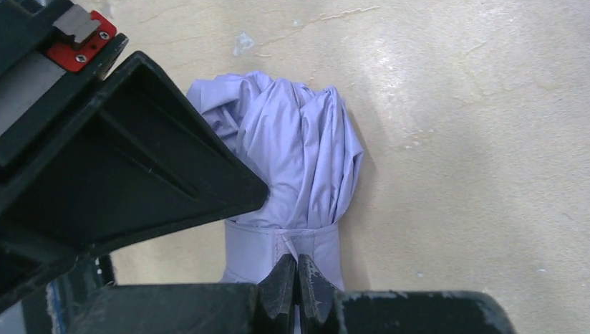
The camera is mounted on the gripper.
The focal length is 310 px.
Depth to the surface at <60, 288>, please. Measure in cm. 28.4
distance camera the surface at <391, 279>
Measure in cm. 17.7
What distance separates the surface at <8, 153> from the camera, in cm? 7.2
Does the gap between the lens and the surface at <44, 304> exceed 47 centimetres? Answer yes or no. no
